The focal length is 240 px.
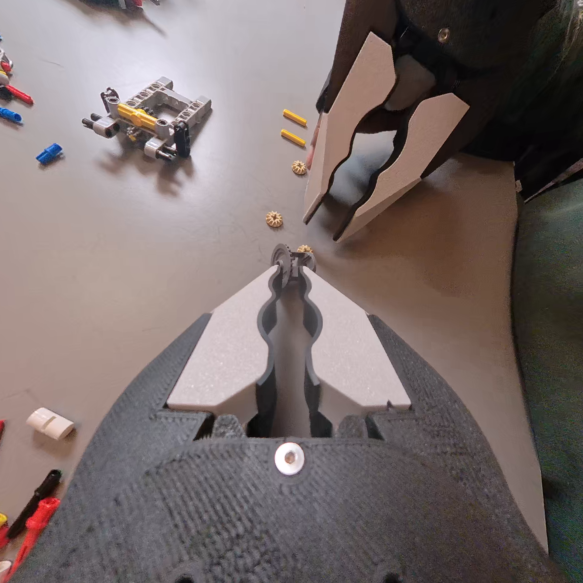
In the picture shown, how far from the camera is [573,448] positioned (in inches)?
6.19

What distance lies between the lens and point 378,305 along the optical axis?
7.32 inches

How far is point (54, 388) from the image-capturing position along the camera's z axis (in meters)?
0.122

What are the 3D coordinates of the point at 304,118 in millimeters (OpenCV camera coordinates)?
(12, -167, 236)

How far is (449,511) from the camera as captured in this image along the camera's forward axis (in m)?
0.043

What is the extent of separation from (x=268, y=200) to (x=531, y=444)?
266 millimetres

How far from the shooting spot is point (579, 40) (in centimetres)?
20.7

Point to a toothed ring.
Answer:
(291, 260)

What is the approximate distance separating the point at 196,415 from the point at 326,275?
0.455 feet

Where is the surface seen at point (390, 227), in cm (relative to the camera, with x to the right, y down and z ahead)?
(8.7, -5.7, 21.6)

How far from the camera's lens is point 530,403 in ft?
0.607

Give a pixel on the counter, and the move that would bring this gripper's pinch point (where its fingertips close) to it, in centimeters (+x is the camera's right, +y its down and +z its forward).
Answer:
(158,284), offset (-8.3, 1.0, -0.1)

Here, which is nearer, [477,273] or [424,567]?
[424,567]

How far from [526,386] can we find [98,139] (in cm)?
36.9

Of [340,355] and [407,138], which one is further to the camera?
[407,138]

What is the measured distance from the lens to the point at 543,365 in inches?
7.23

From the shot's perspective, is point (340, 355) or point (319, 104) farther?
point (319, 104)

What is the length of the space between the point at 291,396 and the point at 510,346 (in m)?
0.193

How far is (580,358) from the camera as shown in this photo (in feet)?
0.551
